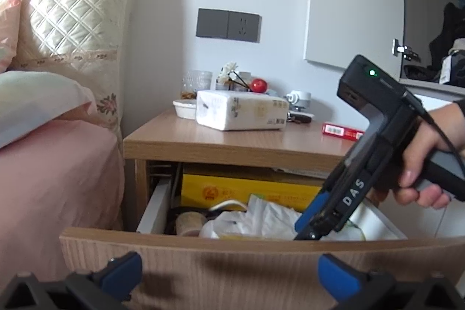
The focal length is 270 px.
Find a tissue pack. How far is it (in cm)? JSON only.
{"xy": [243, 109], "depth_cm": 40.4}
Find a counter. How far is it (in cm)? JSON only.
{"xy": [236, 141], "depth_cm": 35.1}
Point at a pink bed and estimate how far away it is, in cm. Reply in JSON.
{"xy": [14, 187], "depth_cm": 24.1}
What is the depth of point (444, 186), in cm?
19.9
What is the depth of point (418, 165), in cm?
19.3
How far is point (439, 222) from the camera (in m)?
0.565
